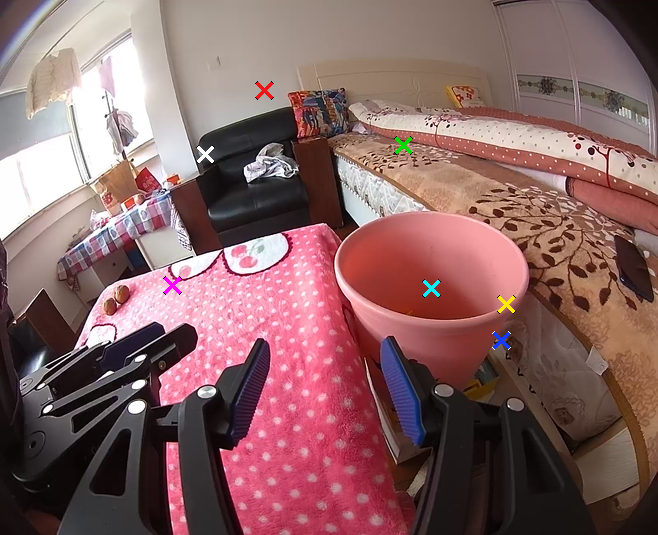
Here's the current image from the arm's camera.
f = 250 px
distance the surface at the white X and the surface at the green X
138.5 cm

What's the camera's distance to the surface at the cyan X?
39.5 cm

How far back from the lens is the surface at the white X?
150.7 cm

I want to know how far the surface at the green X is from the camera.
87.0 cm

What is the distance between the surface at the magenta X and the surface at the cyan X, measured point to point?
44.3 cm

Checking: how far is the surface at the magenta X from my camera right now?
38.7 cm

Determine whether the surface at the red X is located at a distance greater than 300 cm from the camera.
No

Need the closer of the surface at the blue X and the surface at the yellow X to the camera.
The surface at the yellow X

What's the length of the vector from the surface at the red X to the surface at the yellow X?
201.6 cm

